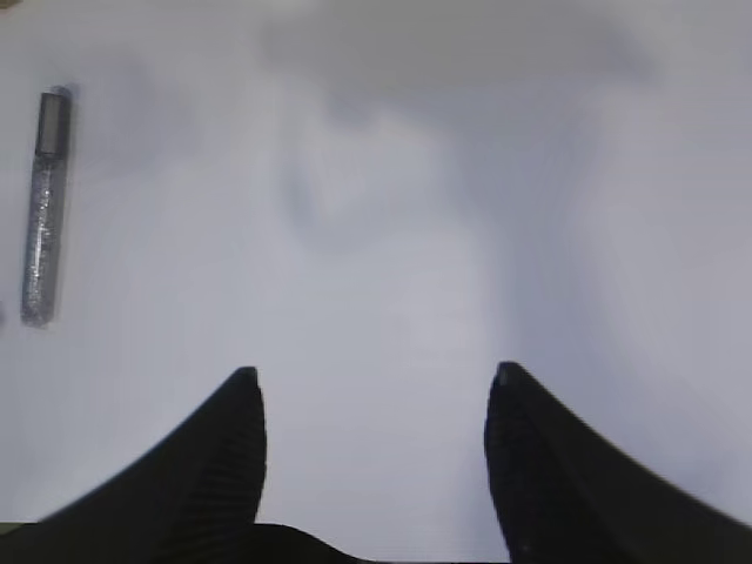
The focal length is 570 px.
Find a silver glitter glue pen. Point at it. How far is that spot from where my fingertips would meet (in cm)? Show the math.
Where the fingertips would meet: pixel (373, 380), depth ~ 12.1 cm
Silver glitter glue pen: pixel (51, 155), depth ~ 30.5 cm
Ahead = object depth - fingertip depth = 30.5 - 12.1 = 18.4 cm
Right of the fingertips ~ -17.1 cm
Down from the fingertips ~ -8.0 cm
Total distance = sqrt(ahead**2 + right**2 + down**2) = sqrt(18.4**2 + (-17.1)**2 + (-8.0)**2) = 26.4 cm
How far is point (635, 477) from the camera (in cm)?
7.8
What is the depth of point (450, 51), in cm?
28.1
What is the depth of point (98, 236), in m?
0.320
